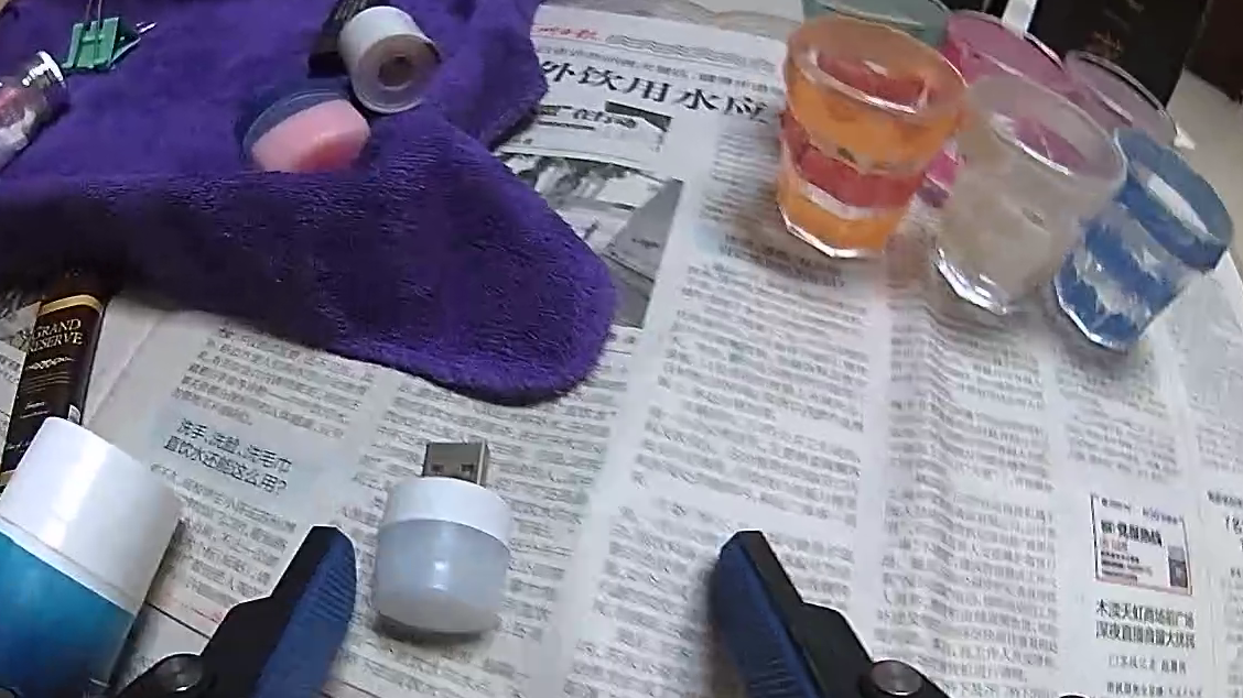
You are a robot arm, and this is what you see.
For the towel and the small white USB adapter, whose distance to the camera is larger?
The towel is the more distant one.
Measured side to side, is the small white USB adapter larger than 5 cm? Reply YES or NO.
NO
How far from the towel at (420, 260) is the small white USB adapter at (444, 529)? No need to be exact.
It's about 6 cm.
